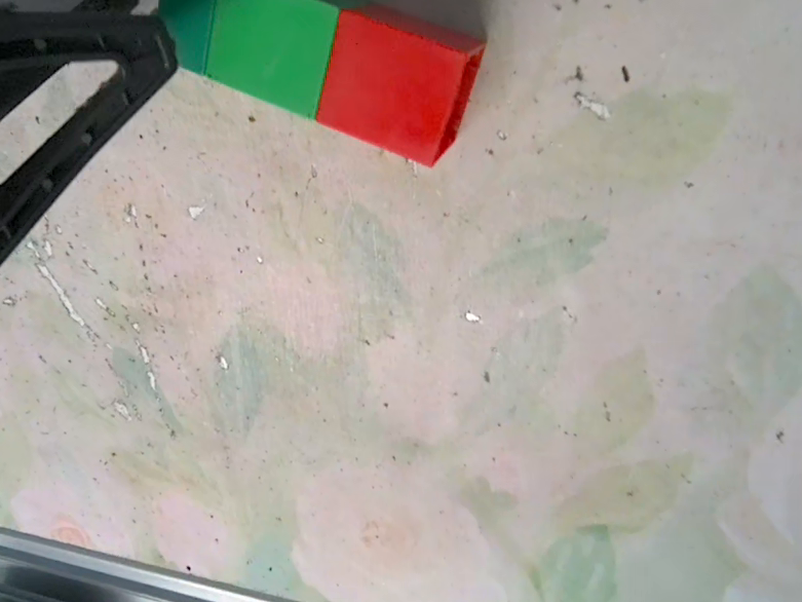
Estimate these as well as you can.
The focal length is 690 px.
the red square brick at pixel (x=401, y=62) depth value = 19.6 centimeters
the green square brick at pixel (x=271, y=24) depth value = 20.6 centimeters
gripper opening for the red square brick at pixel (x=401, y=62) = 4.1 centimeters
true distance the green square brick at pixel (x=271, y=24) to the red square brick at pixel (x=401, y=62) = 4.1 centimeters
